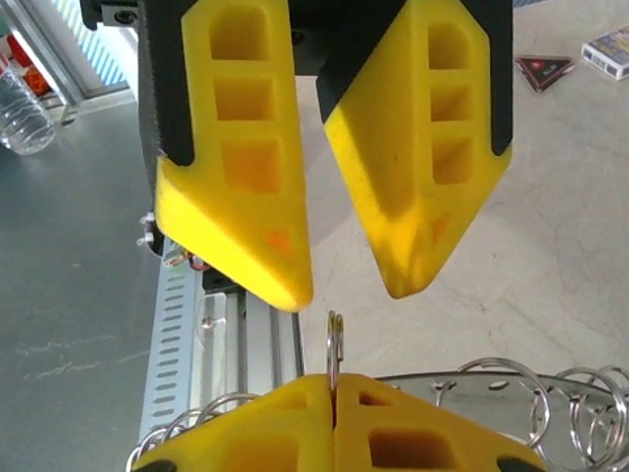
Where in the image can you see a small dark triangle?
(544,68)

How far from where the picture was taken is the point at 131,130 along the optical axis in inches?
26.63

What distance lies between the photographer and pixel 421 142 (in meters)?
0.106

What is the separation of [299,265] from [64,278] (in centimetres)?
50.8

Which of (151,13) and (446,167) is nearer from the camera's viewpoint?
(151,13)

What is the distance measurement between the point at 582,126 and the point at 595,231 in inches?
5.32

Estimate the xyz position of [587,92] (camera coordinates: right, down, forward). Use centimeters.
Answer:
(29.6, -15.5, 54.1)

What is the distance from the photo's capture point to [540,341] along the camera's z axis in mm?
390

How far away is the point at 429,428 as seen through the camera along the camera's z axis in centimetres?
7.2

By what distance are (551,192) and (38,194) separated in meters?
0.581

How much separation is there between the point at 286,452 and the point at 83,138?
707mm

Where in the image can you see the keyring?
(334, 349)

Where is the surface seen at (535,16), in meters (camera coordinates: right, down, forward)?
(0.287, -0.285, 0.646)

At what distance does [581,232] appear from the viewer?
0.439m

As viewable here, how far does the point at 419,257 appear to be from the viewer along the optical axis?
10.8cm

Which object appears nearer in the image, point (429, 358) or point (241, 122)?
point (241, 122)

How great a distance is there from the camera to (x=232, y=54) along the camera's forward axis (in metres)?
0.097

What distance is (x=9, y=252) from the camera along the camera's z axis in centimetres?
57.8

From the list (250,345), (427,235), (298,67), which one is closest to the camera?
(427,235)

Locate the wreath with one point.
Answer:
(527,400)
